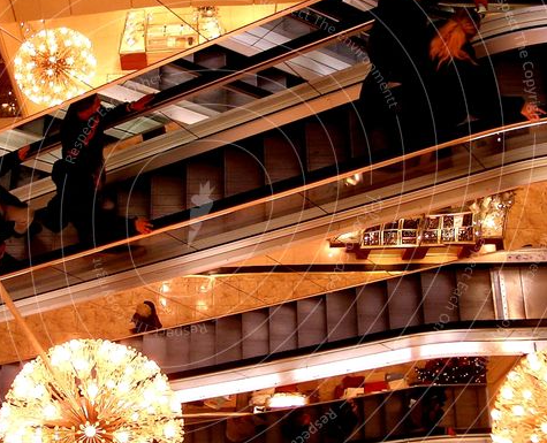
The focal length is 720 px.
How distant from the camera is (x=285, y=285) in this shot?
11552mm

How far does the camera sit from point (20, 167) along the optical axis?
9008 millimetres

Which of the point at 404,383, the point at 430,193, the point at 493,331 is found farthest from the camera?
the point at 404,383

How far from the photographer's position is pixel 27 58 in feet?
26.5

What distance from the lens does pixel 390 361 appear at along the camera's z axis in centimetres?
921

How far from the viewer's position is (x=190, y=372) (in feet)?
30.4

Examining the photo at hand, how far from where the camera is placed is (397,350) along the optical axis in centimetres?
915

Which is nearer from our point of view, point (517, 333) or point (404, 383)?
point (517, 333)

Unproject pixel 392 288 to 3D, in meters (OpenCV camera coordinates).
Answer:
(1.59, 0.91, 9.94)

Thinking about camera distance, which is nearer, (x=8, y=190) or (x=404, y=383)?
(x=8, y=190)

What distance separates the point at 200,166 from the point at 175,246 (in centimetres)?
98

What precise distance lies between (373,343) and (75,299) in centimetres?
374

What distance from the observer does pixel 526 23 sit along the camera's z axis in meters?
7.84

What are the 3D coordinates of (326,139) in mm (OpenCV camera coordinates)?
(559, -875, 7891)

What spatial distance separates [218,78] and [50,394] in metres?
3.56

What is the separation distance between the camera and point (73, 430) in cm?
488

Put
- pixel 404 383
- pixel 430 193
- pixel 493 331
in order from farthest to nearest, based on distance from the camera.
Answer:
pixel 404 383, pixel 493 331, pixel 430 193

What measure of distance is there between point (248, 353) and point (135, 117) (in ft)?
11.7

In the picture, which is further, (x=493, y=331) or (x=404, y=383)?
(x=404, y=383)

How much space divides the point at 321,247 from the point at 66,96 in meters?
4.47

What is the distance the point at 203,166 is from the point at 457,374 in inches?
196

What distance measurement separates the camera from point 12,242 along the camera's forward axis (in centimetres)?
833

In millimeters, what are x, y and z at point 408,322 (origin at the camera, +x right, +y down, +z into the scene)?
(1739, 1322, 9582)
